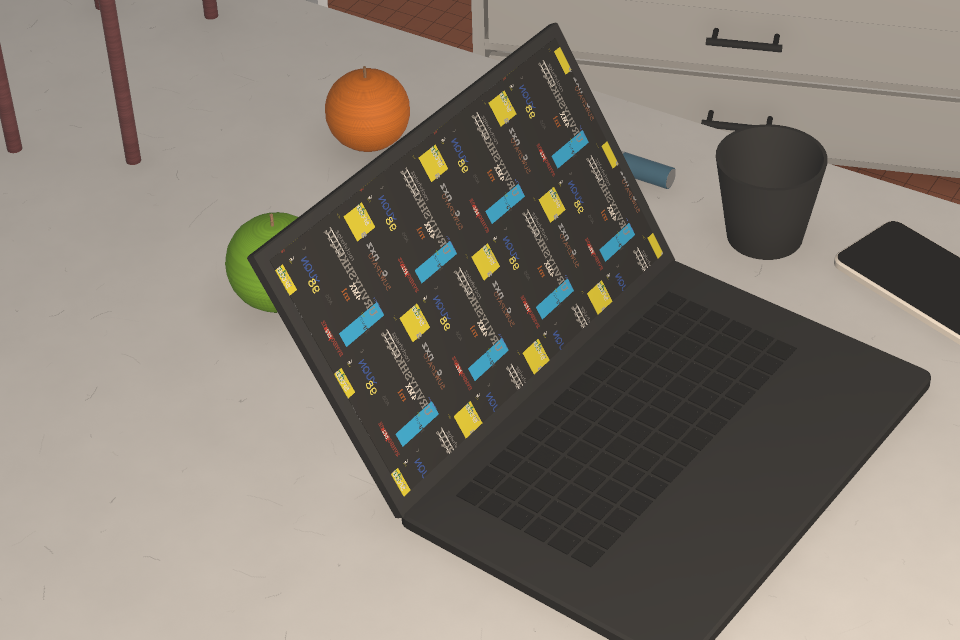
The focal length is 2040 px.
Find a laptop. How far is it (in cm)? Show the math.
Position in the image: (570, 365)
Opposite edges: (365, 166), (782, 558)
Apparent size = sqrt((782 - 365)^2 + (558 - 166)^2) = 572 px
Physical size ≈ 38.2 cm
Distance from the camera = focal length * physical size / apparent size = 2040 * 38.2 / 572 = 136.2 cm
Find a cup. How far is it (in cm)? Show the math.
Position in the image: (769, 210)
Opposite edges: (741, 253), (781, 125)
Apparent size = sqrt((781 - 741)^2 + (253 - 125)^2) = 134 px
Physical size ≈ 10.4 cm
Distance from the camera = focal length * physical size / apparent size = 2040 * 10.4 / 134 = 158.3 cm
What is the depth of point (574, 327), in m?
1.492
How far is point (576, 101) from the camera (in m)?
1.515
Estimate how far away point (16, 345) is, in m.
1.530
